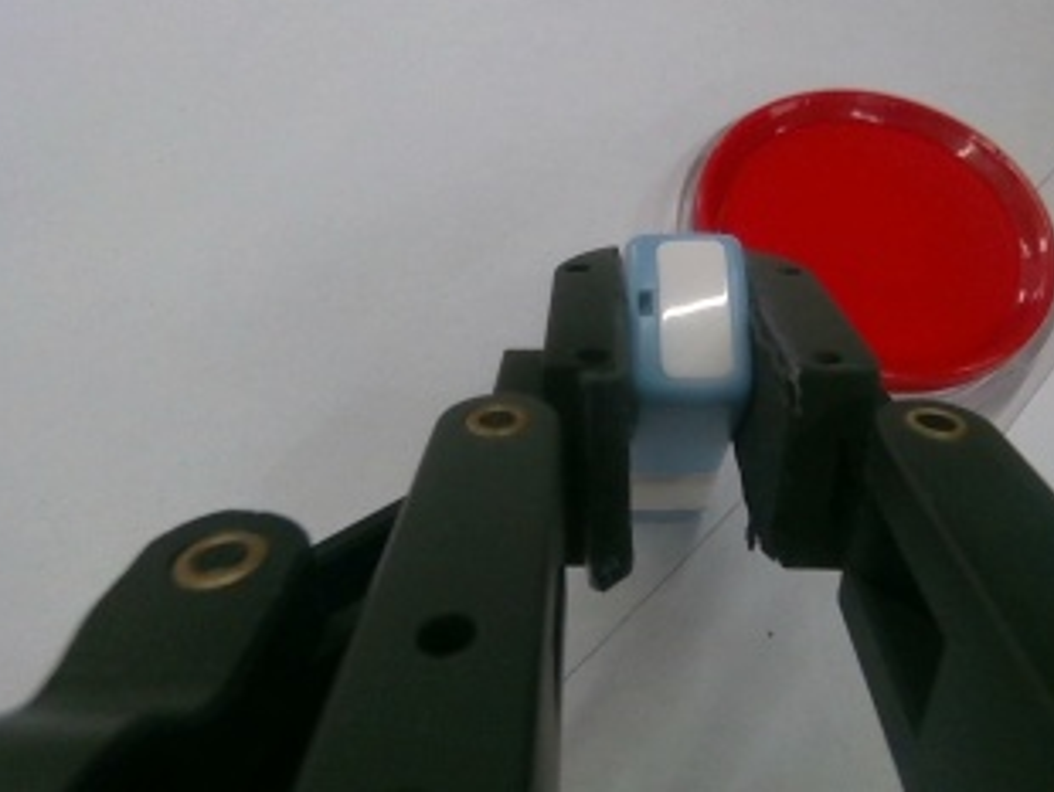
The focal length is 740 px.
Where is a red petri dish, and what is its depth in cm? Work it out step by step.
Pixel: (851, 181)
Endpoints: (753, 112), (1033, 339)
Size in the image = sqrt((1033 - 753)^2 + (339 - 112)^2) = 360 px
True size ≈ 7.4 cm
Depth = focal length * true size / size in the image = 740 * 7.4 / 360 = 15.2 cm
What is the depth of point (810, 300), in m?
0.097
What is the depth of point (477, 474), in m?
0.069
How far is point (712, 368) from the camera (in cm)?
9.7
